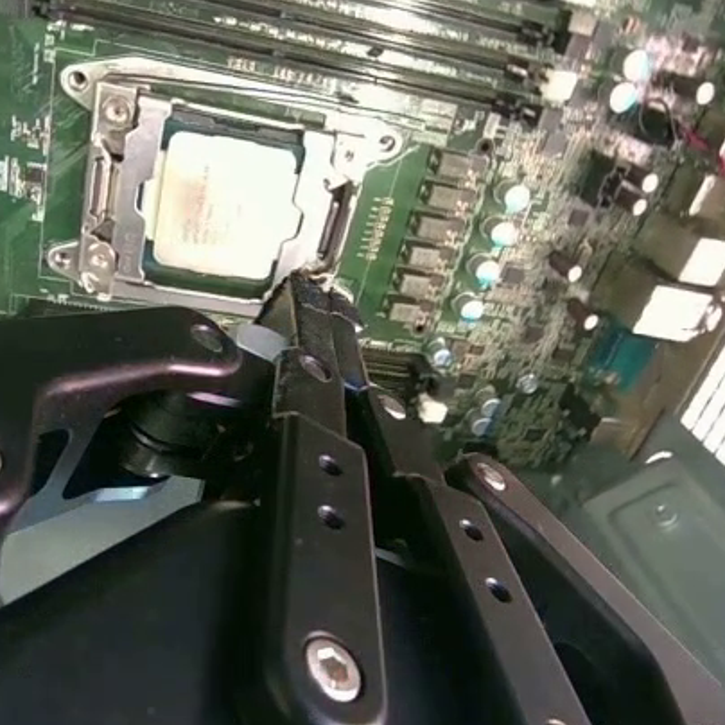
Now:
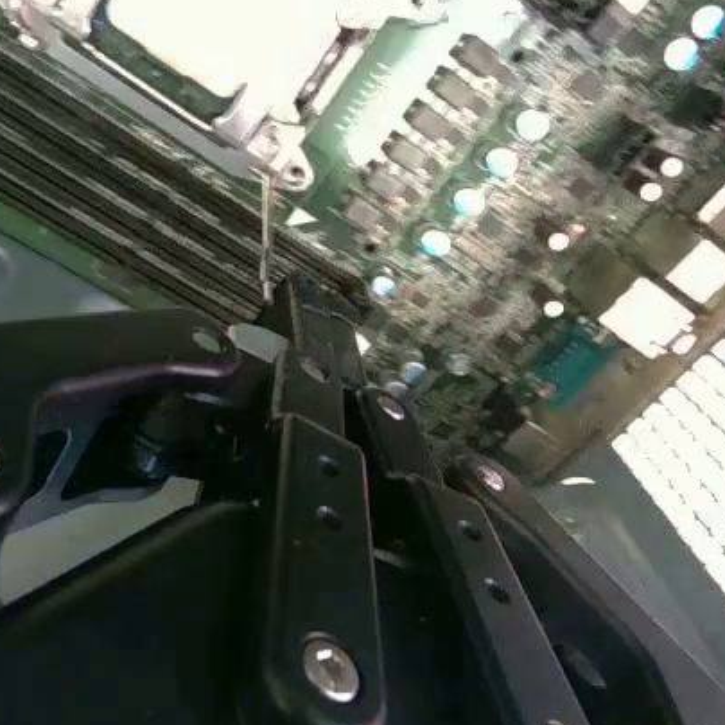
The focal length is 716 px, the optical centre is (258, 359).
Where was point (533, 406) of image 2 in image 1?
[604, 393]
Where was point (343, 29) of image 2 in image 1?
[335, 190]
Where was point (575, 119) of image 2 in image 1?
[552, 171]
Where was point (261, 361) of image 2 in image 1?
on the gripper
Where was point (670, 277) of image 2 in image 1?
[679, 276]
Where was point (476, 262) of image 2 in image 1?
[511, 305]
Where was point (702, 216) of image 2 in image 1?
[692, 210]
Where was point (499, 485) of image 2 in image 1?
on the gripper
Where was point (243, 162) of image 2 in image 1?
hidden
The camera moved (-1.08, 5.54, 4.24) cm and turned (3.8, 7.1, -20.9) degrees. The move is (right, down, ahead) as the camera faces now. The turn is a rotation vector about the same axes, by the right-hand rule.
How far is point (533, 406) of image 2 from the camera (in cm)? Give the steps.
Match in image 1: (604, 393)
Lens distortion: small
Without the rotation = (604, 393) rotated by (-3.8, -7.1, 20.9) degrees = (464, 538)
Disparity in y = 538 - 406 = 132 px
Pixels from centre = 538 - 359 = 179 px
Depth = (focal length * move down - pixels from centre * move ahead) / disparity = (716 * 5.54 - 179 * 4.24) / 132 = (3966.64 - 758.96) / 132 = 3207.68 / 132 = 24.3 cm
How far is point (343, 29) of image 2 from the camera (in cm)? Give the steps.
Match in image 1: (335, 190)
Lens distortion: small
Without the rotation = (335, 190) rotated by (-3.8, -7.1, 20.9) degrees = (293, 262)
Disparity in y = 262 - 29 = 233 px
Pixels from centre = 262 - 359 = -97 px
Depth = (focal length * move down - pixels from centre * move ahead) / disparity = (716 * 5.54 - (-97) * 4.24) / 233 = (3966.64 - (-411.28)) / 233 = 4377.92 / 233 = 18.8 cm
